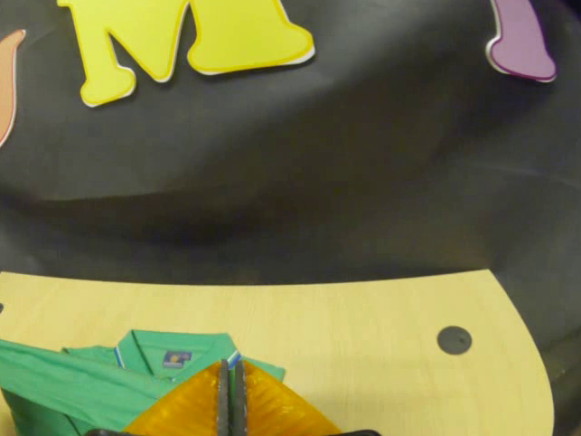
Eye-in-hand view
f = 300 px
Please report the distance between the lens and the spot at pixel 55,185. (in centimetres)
38.0 centimetres
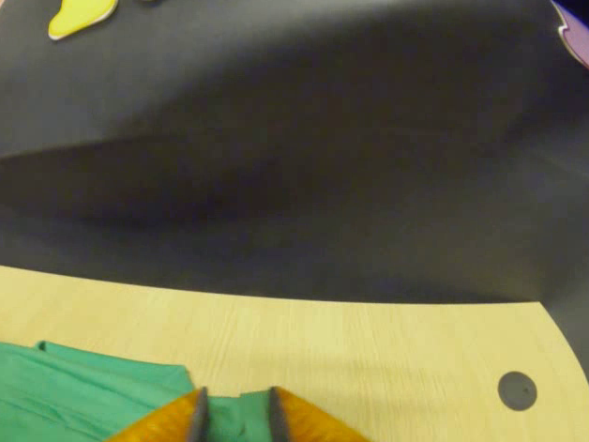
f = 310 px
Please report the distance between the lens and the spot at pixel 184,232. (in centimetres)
29.9 centimetres
